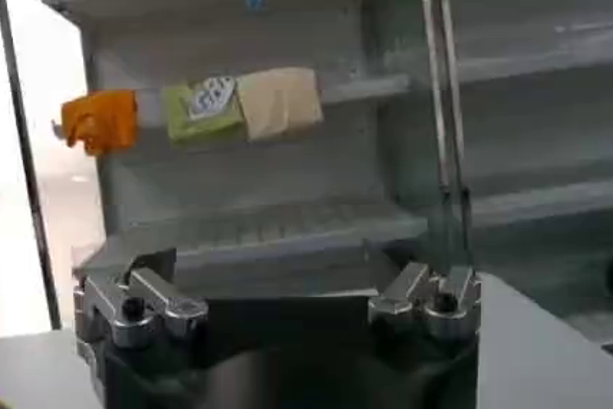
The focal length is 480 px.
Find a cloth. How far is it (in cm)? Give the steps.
Location: (277, 92)
Opposite edges: (241, 109), (318, 94)
Size in pixels = √((318 − 241)² + (109 − 94)²) = 78 px
Physical size ≈ 19.3 cm
Depth = focal length × physical size / size in pixels = 480 × 19.3 / 78 = 118.8 cm
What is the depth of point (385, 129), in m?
1.510
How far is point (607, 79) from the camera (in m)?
1.534
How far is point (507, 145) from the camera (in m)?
1.534
